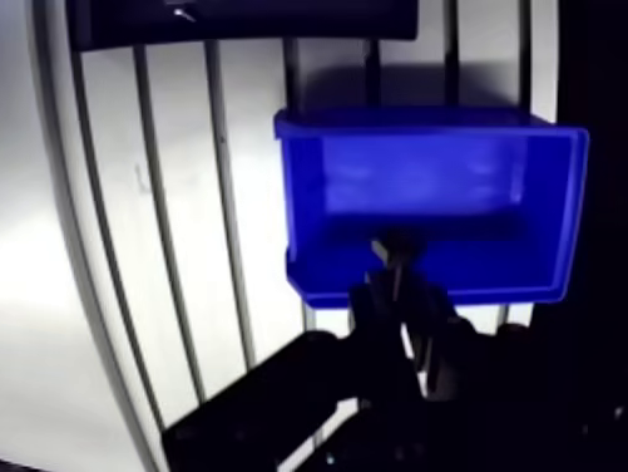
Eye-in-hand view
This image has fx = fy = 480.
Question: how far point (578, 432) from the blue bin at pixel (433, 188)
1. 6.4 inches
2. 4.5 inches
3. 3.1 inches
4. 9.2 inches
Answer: 4

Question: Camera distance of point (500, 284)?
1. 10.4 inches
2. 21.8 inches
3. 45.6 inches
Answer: 1

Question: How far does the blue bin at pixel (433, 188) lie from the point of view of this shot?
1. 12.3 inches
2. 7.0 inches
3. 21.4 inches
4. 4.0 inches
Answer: 1

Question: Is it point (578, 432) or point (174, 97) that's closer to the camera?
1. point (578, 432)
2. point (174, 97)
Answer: 1

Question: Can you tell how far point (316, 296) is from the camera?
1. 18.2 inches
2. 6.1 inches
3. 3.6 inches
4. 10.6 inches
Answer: 4

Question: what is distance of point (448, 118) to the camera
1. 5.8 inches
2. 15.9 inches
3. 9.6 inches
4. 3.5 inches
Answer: 3

